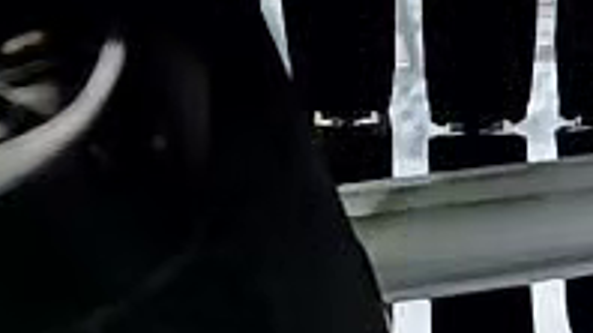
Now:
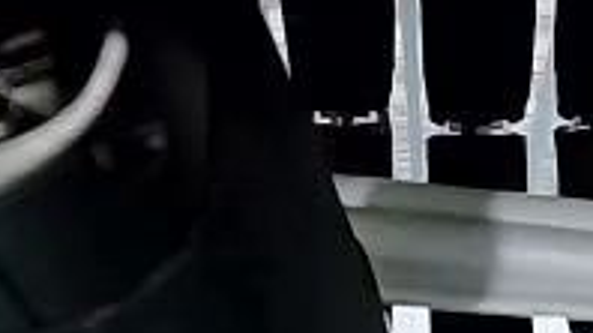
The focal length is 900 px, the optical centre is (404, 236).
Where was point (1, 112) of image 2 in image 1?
on the gripper
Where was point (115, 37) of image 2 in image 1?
on the gripper
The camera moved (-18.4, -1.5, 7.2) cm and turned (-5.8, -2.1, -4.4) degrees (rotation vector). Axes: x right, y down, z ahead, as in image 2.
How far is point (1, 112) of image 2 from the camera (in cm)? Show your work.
In image 1: it moves with the camera, so can't triangulate
Depth ≈ 5.4 cm
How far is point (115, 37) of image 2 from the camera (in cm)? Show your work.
In image 1: it moves with the camera, so can't triangulate
Depth ≈ 5.4 cm
